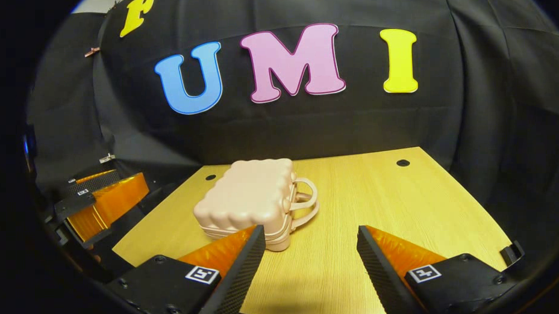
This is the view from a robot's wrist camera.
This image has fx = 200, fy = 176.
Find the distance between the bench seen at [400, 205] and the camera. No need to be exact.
46 cm.
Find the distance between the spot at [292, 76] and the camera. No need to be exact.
64 cm.
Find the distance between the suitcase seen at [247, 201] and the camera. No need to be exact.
43 cm.
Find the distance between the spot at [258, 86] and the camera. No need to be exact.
68 cm.
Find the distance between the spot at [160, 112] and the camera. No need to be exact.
77 cm.
